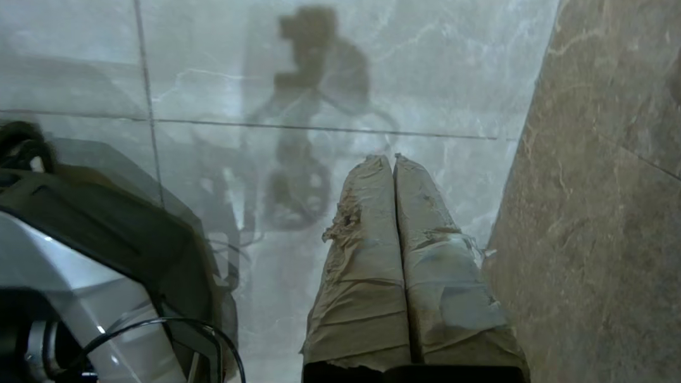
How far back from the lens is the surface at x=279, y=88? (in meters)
Its depth is about 0.596 meters.
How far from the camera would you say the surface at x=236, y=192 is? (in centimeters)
Somewhere near 67.3 centimeters.
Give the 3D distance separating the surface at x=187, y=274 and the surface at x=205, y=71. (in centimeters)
About 28.8 centimeters apart.
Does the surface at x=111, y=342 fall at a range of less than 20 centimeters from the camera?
No
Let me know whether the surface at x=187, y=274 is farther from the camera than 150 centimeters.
No
